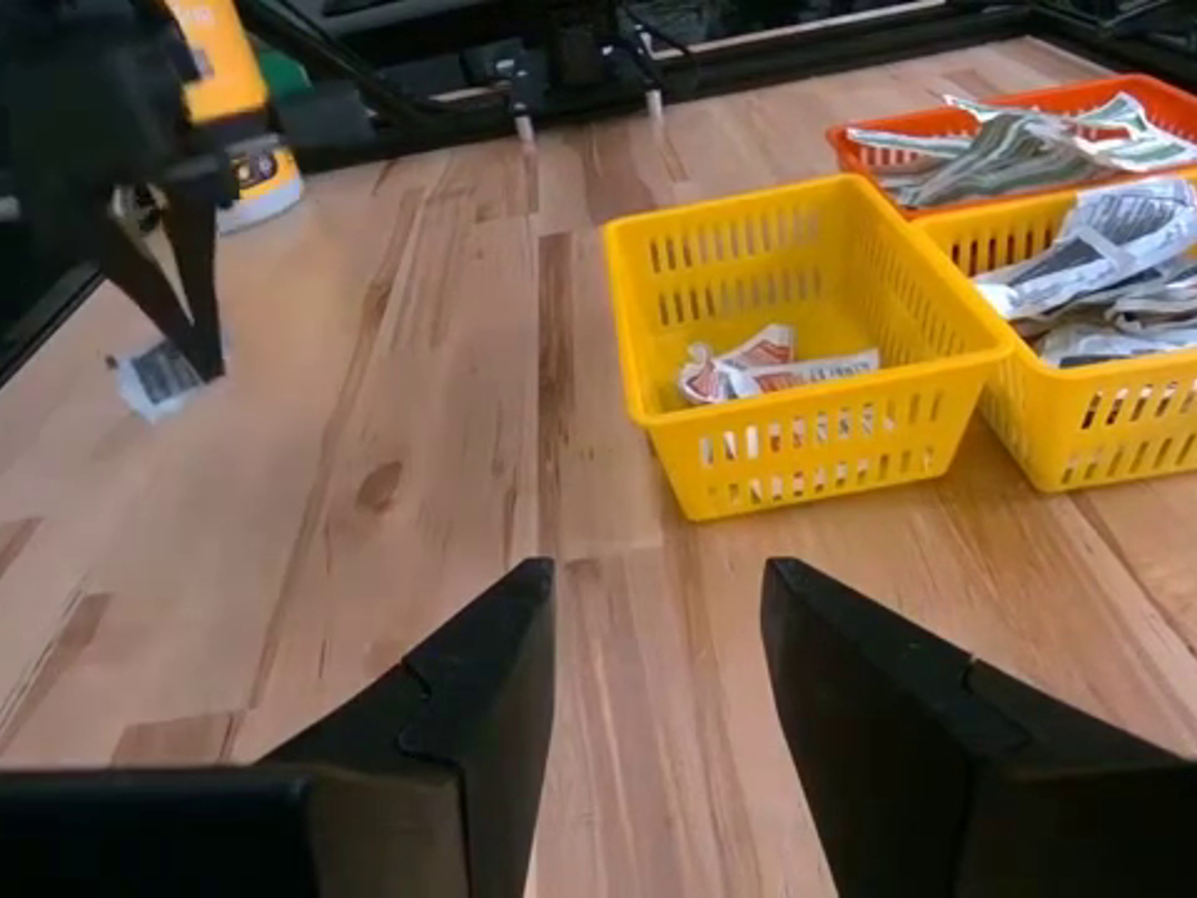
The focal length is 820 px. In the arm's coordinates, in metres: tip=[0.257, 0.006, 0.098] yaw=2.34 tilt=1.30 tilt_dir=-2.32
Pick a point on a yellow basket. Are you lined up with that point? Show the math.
Yellow basket: at (809, 347)
Where the gripper would land, going straight down: below the picture
Offset right in the picture: about 0.063 m
Offset up in the picture: about 0.232 m
Picture right, in the arm's axes = (cos(yaw), sin(yaw)) = (cos(2.34), sin(2.34)) = (-0.696, 0.718)
Picture up, in the arm's axes = (-sin(yaw), cos(yaw)) = (-0.718, -0.696)
Move = offset right * picture right + offset up * picture up = 0.063 * (-0.696, 0.718) + 0.232 * (-0.718, -0.696) = (-0.210, -0.116) m
New position = tip + move = (0.257, 0.006) + (-0.210, -0.116) = (0.047, -0.110) m
Length of the move = sqrt((-0.210)^2 + (-0.116)^2) = 0.240 m
Lined up (within 0.02 m)? 0.240 >= 0.02, so no
